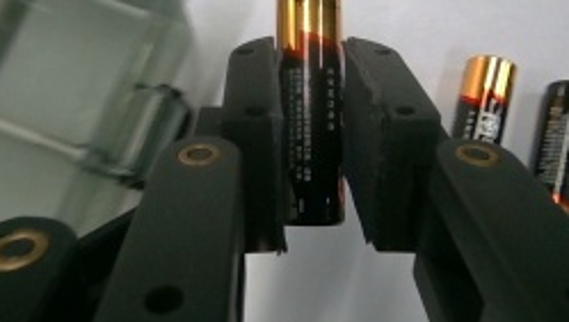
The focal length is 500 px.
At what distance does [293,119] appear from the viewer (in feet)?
0.34

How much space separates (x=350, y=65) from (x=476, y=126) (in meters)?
0.05

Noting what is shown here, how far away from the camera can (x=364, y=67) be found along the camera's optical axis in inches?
3.89

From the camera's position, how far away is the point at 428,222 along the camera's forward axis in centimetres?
8.6

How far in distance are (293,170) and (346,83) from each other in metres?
0.02

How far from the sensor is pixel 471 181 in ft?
0.24

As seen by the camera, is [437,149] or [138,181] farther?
[138,181]

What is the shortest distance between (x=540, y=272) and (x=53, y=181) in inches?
5.13

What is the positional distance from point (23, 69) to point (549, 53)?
16.4 centimetres

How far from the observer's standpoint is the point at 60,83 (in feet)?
0.49

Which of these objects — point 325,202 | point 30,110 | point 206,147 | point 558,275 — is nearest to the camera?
point 558,275

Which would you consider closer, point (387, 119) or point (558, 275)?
point (558, 275)

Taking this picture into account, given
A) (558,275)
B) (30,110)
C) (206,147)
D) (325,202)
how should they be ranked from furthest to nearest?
(30,110) → (325,202) → (206,147) → (558,275)

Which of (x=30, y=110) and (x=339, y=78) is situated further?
(x=30, y=110)

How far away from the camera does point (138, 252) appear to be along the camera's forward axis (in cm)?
6.1

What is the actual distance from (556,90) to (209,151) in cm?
11.2

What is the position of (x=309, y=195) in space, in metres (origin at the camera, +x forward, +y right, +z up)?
(0.102, 0.005, -0.007)

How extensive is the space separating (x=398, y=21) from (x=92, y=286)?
0.399 ft

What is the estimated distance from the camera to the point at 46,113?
148 millimetres

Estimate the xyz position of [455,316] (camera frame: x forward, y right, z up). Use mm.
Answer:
(78, 26, -24)

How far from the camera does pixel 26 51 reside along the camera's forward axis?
150 millimetres

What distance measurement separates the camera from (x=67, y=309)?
6.2 cm

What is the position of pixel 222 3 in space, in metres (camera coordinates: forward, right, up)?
(0.154, -0.020, 0.050)
